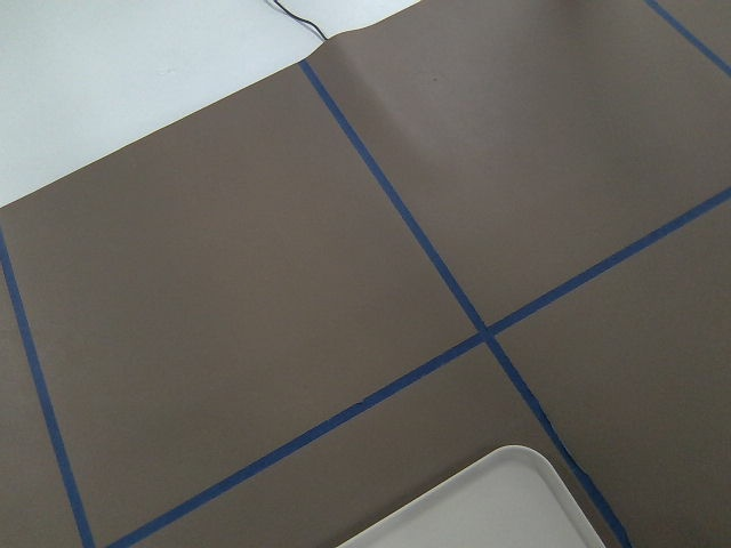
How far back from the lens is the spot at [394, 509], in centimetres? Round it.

In camera coordinates, the spot at [394, 509] has a depth of 45cm.

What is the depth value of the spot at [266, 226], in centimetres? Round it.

The depth of the spot at [266, 226] is 57cm.

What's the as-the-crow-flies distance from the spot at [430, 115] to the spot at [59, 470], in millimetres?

The straight-line distance between the spot at [430, 115] and the spot at [59, 470] is 519mm.

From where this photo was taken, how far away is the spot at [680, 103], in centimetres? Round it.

In this image, the depth of the spot at [680, 103] is roughly 58cm.

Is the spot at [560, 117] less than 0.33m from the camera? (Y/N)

N

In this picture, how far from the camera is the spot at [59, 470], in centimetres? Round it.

From the viewpoint of this photo, the spot at [59, 470] is 49cm away.

